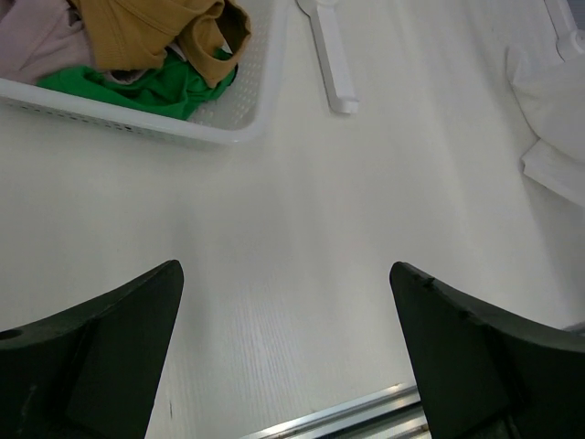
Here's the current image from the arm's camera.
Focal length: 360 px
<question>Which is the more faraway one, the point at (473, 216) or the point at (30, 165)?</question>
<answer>The point at (473, 216)</answer>
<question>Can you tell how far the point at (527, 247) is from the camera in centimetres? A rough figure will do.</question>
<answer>Approx. 51 centimetres</answer>
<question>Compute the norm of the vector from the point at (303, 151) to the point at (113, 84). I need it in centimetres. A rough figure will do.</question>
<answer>Approx. 22 centimetres</answer>
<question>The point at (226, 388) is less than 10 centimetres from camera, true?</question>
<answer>Nope</answer>
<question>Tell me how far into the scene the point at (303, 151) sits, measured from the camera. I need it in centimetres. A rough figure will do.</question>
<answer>Approx. 44 centimetres</answer>
